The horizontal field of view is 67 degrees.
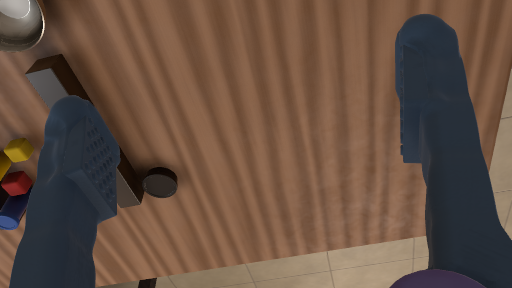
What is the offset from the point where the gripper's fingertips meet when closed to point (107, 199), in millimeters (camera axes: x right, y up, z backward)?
(-40, -35, 20)

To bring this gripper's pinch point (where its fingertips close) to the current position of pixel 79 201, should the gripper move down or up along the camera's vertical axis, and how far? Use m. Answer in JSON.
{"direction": "down", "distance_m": 0.034}

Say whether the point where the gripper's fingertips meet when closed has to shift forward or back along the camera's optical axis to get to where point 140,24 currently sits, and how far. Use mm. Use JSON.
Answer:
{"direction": "forward", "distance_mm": 484}

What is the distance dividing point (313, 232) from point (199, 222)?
289 millimetres

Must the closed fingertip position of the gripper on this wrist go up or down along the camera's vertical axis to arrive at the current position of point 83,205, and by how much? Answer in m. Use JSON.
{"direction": "down", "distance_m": 0.035}

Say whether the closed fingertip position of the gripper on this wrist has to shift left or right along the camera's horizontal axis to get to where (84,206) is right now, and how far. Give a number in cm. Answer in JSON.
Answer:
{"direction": "left", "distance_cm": 4.4}

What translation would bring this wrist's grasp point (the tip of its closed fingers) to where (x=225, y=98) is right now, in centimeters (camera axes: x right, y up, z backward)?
(-5.2, 6.6, -57.8)

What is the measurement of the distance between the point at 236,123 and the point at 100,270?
0.642 meters

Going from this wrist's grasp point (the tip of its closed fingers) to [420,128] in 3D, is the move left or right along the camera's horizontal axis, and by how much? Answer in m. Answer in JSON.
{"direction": "right", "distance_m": 0.045}

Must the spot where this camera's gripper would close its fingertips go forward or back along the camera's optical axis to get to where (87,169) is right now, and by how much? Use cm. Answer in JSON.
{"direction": "back", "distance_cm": 2.7}

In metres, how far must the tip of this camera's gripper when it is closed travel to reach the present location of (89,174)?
0.057

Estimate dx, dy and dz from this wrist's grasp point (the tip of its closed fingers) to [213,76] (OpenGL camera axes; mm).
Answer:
(-71, 102, -548)

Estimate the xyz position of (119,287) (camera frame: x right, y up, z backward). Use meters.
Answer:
(-0.882, -0.928, -2.487)

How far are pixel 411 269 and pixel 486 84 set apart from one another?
2019mm

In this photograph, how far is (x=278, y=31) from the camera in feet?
2.070

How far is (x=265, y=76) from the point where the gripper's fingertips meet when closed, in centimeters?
56.0

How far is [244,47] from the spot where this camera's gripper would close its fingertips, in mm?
533

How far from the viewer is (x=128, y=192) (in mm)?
798

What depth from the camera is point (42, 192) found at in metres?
0.102

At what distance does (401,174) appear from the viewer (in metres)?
0.852
